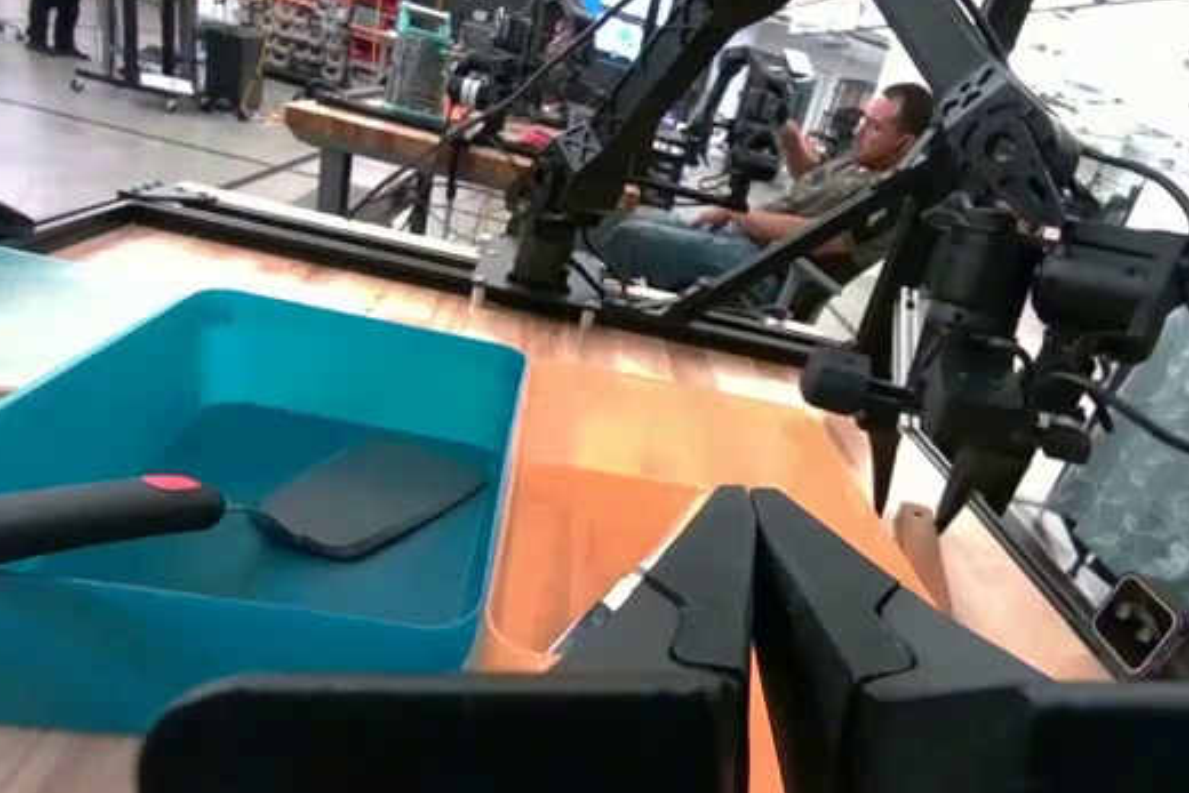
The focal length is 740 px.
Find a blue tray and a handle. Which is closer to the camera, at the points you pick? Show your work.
Blue tray: pixel (248, 385), depth ≈ 44.9 cm
Handle: pixel (8, 526), depth ≈ 20.8 cm
Compare the depths: 20.8 < 44.9
Closer to the camera: handle
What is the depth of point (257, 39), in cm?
374.7
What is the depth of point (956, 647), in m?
0.062
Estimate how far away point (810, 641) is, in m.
0.071
